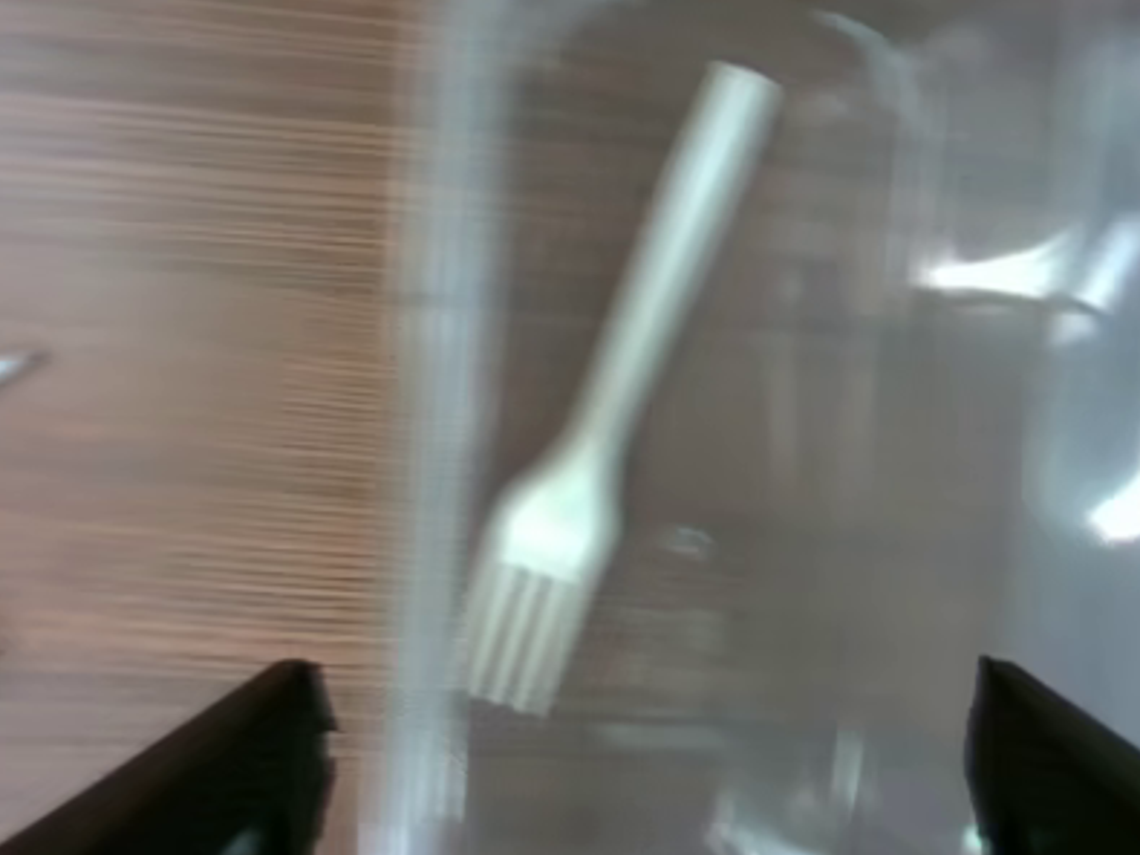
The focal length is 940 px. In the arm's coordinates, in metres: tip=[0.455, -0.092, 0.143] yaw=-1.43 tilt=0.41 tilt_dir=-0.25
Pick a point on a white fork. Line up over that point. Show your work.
White fork: at (552, 527)
Spot straight below the gripper: (557, 455)
Gap right in the image ≈ -0.001 m
Gap up in the image ≈ -0.019 m
Image right, in the arm's axes = (cos(yaw), sin(yaw)) = (cos(-1.43), sin(-1.43)) = (0.140, -0.990)
Image up, in the arm's axes = (-sin(yaw), cos(yaw)) = (0.990, 0.140)
Move = gap right · image right + gap up · image up = -0.001 · (0.140, -0.990) + (-0.019) · (0.990, 0.140) = (-0.019, -0.002) m
Goal = tip + move = (0.455, -0.092) + (-0.019, -0.002) = (0.436, -0.094) m
Distance to move = √((-0.019)² + (-0.002)²) = 0.019 m
Lined up before moving (within 0.02 m)? 0.019 < 0.02, so yes
